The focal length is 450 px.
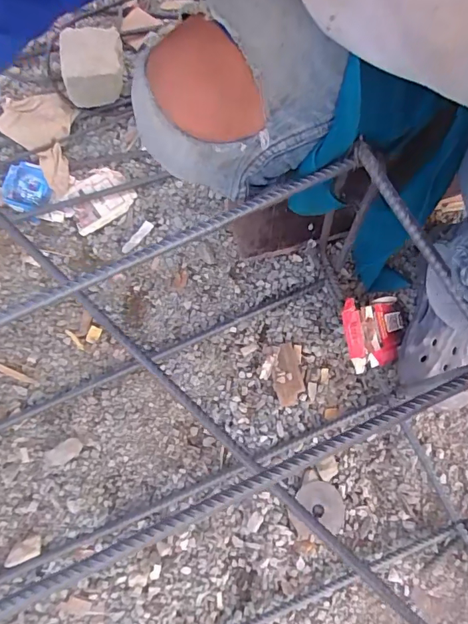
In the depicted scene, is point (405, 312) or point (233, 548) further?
point (405, 312)

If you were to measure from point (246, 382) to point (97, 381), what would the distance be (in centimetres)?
19.4

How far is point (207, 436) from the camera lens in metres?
0.576

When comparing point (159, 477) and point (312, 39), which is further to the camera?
point (159, 477)

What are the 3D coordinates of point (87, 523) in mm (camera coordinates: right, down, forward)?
(-171, 246, 525)

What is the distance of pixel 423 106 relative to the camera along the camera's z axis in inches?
14.94

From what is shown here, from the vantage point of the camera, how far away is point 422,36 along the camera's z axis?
0.766ft

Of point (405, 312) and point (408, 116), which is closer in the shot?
point (408, 116)

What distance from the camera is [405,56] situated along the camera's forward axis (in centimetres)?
26.5

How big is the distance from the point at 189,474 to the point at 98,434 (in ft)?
0.412

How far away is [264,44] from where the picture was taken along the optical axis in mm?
313

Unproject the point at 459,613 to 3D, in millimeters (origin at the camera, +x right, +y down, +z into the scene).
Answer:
(257, 345, 517)

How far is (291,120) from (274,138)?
0.018 meters

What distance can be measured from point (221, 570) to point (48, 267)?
391 millimetres

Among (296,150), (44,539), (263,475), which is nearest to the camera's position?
(263,475)

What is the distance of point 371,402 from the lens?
577 millimetres

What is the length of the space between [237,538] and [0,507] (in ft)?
0.933

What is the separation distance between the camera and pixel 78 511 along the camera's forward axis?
1.737 ft

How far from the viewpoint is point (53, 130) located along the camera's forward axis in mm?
691

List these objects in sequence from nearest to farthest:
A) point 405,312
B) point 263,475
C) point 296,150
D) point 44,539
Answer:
point 263,475, point 296,150, point 44,539, point 405,312

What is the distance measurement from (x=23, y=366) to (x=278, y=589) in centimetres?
41.5

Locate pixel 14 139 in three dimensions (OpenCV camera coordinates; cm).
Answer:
(-32.8, -25.8, 67.6)

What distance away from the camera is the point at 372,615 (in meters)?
0.516
